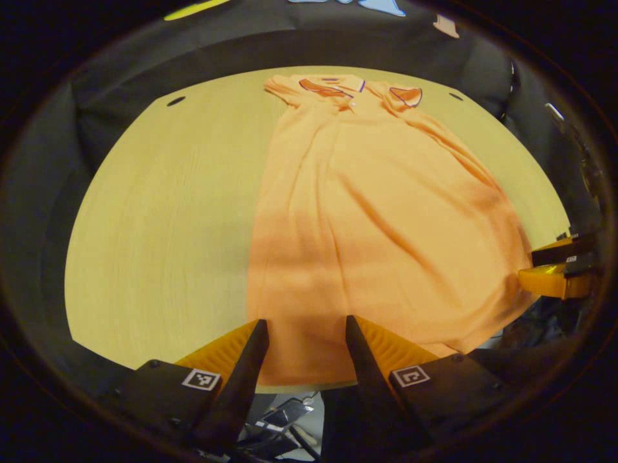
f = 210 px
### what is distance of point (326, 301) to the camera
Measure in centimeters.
15.0

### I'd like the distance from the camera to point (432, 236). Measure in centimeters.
17.3

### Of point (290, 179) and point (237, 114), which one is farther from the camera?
point (237, 114)

